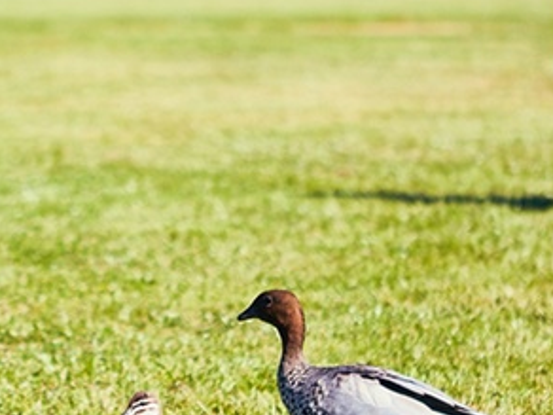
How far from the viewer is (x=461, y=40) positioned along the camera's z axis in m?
35.7

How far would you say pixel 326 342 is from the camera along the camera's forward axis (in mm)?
8435

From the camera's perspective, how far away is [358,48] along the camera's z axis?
33267 mm

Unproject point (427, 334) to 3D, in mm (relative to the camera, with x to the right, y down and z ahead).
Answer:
(712, 604, 8649)

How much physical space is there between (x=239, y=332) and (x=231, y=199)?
4.48 meters

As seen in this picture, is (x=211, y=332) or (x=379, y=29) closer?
(x=211, y=332)

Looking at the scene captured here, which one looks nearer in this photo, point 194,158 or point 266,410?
point 266,410

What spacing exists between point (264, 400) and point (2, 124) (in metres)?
12.2

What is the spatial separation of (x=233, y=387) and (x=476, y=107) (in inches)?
566

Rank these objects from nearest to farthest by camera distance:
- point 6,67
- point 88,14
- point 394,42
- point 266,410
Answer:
point 266,410
point 6,67
point 394,42
point 88,14

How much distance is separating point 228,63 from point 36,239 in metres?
18.5

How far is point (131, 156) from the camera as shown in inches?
638

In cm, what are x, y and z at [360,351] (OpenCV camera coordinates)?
(38, 65, 822)

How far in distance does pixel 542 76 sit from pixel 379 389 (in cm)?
2156

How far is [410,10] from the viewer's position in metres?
50.6

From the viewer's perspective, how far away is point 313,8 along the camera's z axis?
51976mm

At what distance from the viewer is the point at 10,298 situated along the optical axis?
30.9 feet

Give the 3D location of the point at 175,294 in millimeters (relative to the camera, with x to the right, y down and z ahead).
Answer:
(-547, 471, 9680)

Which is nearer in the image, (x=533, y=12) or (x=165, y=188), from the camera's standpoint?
(x=165, y=188)

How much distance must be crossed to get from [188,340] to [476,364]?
1397 millimetres

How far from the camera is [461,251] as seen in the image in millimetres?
11114

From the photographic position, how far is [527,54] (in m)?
32.0

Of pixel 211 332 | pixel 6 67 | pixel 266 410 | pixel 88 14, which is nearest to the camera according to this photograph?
pixel 266 410
